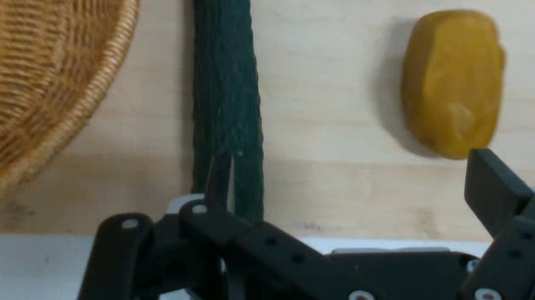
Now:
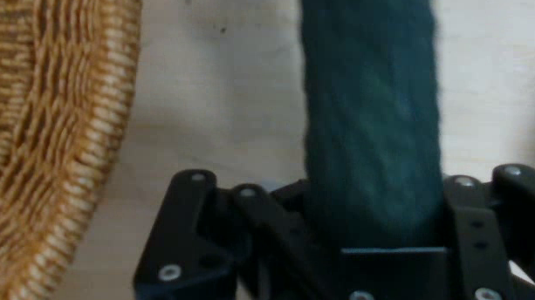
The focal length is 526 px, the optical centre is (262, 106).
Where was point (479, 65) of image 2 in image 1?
[338, 36]
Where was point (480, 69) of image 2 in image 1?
[338, 38]
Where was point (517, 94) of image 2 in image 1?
[360, 52]
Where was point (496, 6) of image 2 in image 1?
[346, 3]
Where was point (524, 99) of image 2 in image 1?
[365, 55]
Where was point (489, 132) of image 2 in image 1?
[345, 74]
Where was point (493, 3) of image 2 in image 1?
[344, 1]
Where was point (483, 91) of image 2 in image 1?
[341, 50]
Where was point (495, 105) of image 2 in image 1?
[348, 58]
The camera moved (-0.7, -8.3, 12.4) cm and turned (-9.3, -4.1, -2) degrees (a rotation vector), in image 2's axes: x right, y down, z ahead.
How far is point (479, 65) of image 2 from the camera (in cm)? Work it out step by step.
Same point in image 1: (338, 36)
Lens distortion: small
Corrected for the turn = (338, 36) rotated by (9.3, 4.1, 2) degrees = (384, -52)
Shift in y = -52 - 65 = -117 px
Pixels from centre = -52 - 106 = -158 px
Depth = (focal length * move down - pixels from centre * move ahead) / shift = (526 * (-8.3) - (-158) * 12.4) / (-117) = (-4365.8 - (-1959.2)) / (-117) = -2406.6 / (-117) = 20.6 cm
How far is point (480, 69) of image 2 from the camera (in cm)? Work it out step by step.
Same point in image 1: (338, 38)
Lens distortion: small
Corrected for the turn = (338, 38) rotated by (9.3, 4.1, 2) degrees = (384, -49)
Shift in y = -49 - 69 = -118 px
Pixels from centre = -49 - 106 = -155 px
Depth = (focal length * move down - pixels from centre * move ahead) / shift = (526 * (-8.3) - (-155) * 12.4) / (-118) = (-4365.8 - (-1922)) / (-118) = -2443.8 / (-118) = 20.7 cm
